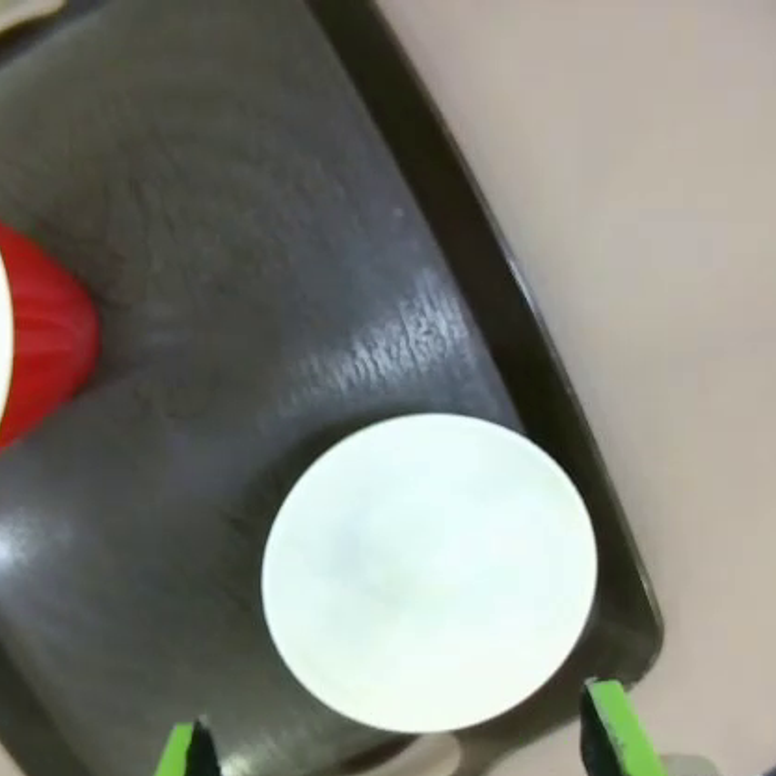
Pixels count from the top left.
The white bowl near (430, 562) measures 110 mm across.
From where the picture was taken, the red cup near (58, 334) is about 196 mm away.
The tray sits 238 mm from the camera.
